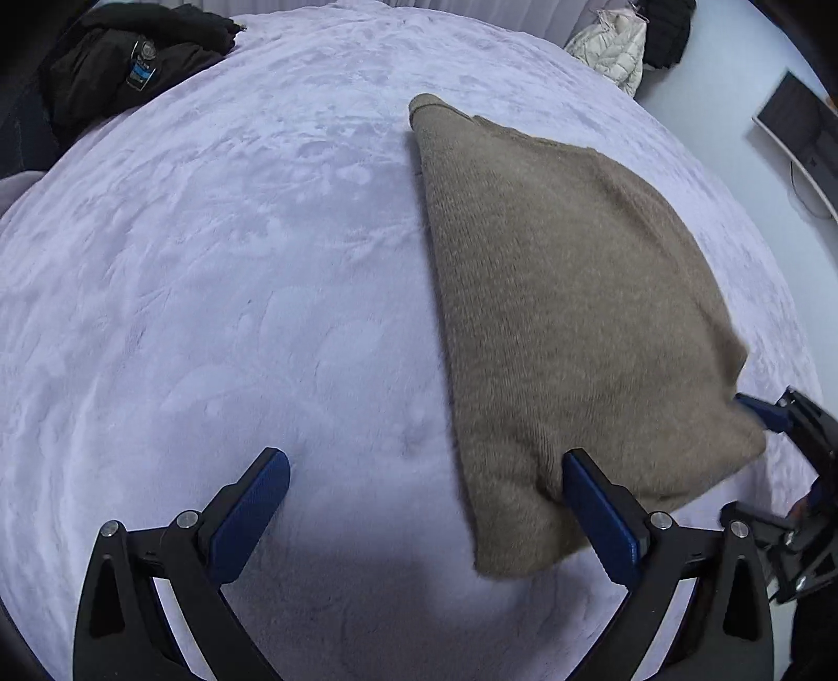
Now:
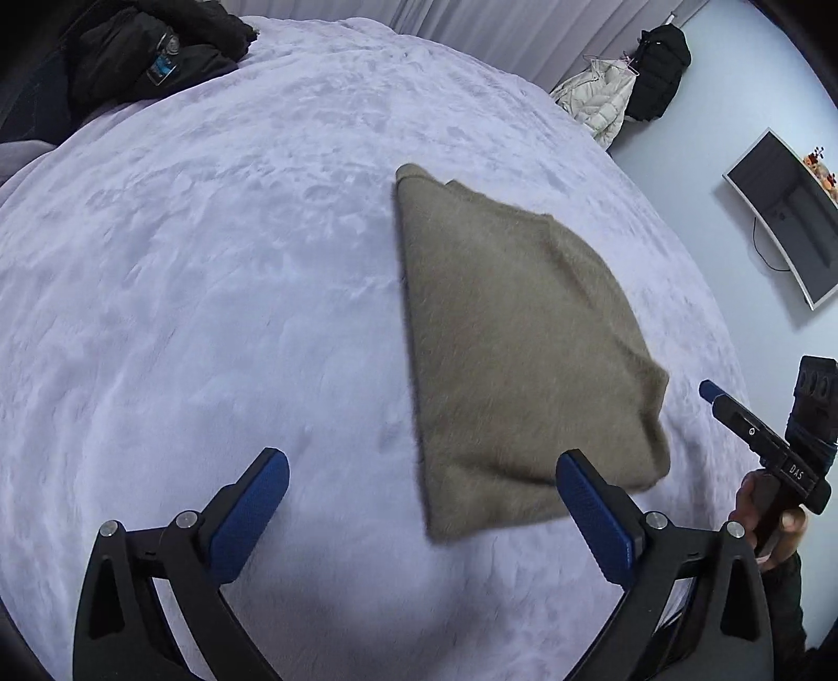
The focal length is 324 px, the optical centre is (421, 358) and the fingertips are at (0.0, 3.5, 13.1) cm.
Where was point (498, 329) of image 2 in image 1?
[557, 287]
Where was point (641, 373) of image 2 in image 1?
[723, 346]
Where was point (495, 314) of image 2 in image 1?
[552, 267]
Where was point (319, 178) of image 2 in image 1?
[312, 135]
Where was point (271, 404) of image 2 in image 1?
[253, 404]
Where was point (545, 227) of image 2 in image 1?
[593, 162]
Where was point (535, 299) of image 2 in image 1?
[598, 246]
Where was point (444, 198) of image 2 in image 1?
[469, 128]
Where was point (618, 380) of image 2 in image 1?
[703, 355]
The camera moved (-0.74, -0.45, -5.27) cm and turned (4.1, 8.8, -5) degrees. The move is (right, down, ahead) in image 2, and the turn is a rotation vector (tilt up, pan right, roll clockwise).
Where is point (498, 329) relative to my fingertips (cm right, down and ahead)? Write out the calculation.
Match in image 1: (557, 287)
Lens distortion: too large to triangulate
Estimated depth ≈ 19.3 cm
Right of the camera = (x - centre x) * depth / focal length = (498 - 421) * 19.3 / 324 = 4.6 cm
Down from the camera = (y - centre y) * depth / focal length = (329 - 358) * 19.3 / 324 = -1.7 cm
Offset = (right, down, depth) - fingertips = (4.6, -1.7, 19.3) - (0.0, 3.5, 13.1) = (4.6, -5.2, 6.2) cm
Would the fingertips close on that exact spot? no
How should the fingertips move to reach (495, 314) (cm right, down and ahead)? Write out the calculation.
Match in image 1: (552, 267)
Lens distortion: too large to triangulate
Estimated depth ≈ 19.7 cm
Right of the camera = (x - centre x) * depth / focal length = (495 - 421) * 19.7 / 324 = 4.5 cm
Down from the camera = (y - centre y) * depth / focal length = (314 - 358) * 19.7 / 324 = -2.7 cm
Offset = (right, down, depth) - fingertips = (4.5, -2.7, 19.7) - (0.0, 3.5, 13.1) = (4.5, -6.2, 6.6) cm
Would the fingertips close on that exact spot? no
